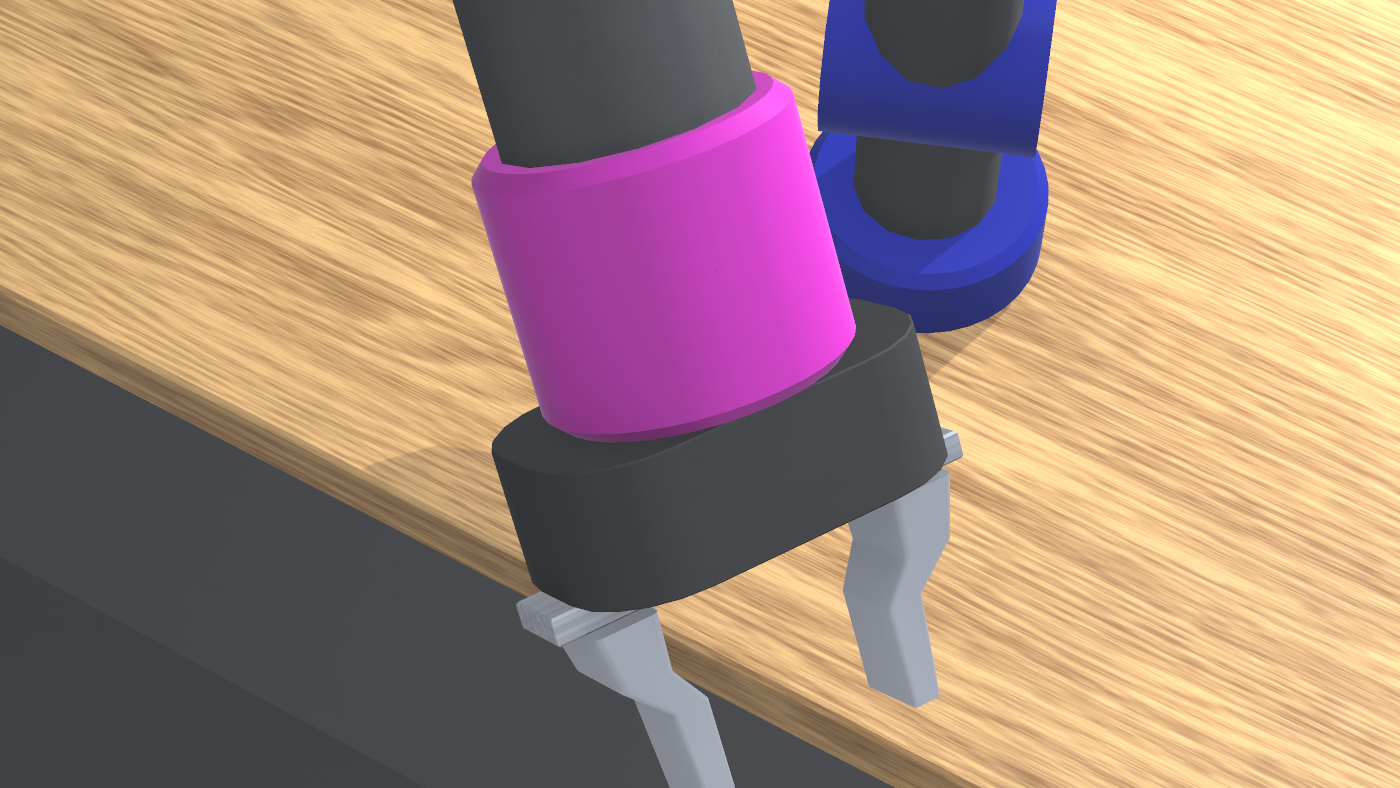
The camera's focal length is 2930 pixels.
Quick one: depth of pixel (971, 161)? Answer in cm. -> 97
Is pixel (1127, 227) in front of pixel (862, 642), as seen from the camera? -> No
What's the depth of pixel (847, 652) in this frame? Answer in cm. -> 96
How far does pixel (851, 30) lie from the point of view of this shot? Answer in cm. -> 92
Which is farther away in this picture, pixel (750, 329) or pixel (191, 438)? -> pixel (191, 438)
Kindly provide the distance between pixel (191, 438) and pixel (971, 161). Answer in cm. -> 121
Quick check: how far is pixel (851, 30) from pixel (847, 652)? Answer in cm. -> 20
